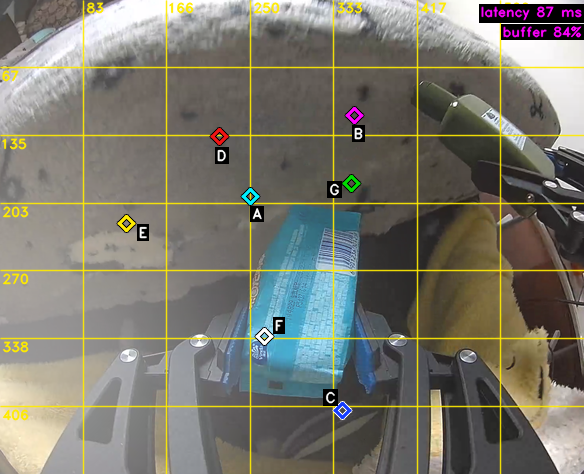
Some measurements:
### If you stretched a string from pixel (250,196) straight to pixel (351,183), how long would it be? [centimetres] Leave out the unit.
8.1

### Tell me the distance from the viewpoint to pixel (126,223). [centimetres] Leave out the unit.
13.0

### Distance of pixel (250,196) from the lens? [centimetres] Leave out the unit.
15.8

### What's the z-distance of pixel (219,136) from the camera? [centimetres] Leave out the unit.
11.8

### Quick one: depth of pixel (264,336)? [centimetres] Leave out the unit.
9.1

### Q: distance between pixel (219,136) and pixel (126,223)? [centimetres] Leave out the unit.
8.2

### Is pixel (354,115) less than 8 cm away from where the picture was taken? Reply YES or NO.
NO

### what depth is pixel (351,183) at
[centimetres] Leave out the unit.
18.6

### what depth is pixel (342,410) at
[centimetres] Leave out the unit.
34.7

